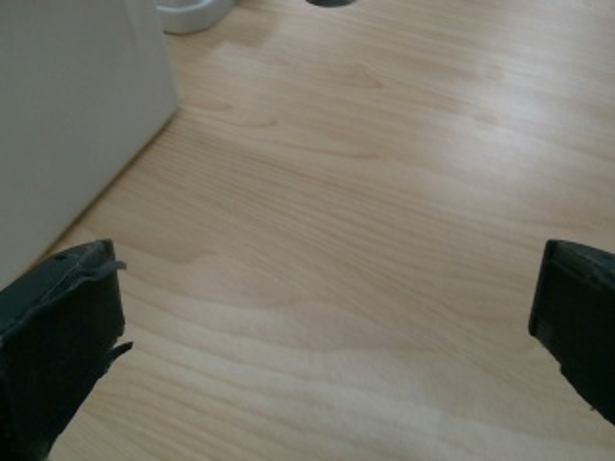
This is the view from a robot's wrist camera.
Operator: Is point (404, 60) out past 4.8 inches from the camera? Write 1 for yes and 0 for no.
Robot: 1
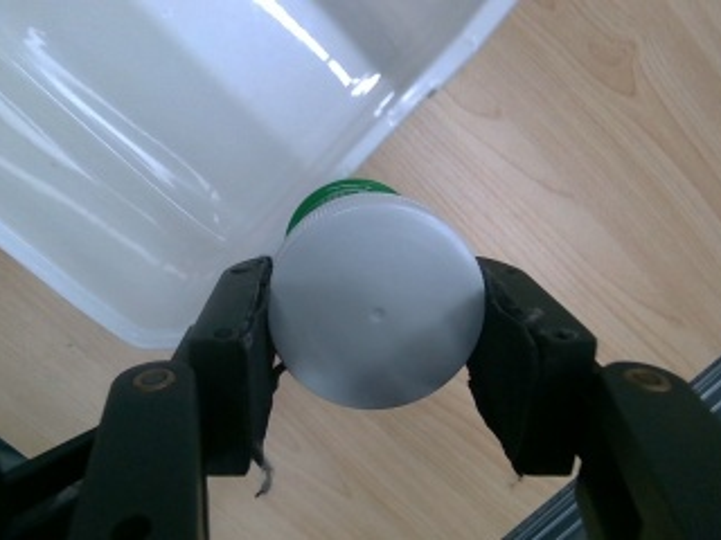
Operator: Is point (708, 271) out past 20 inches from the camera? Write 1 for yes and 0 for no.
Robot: 0
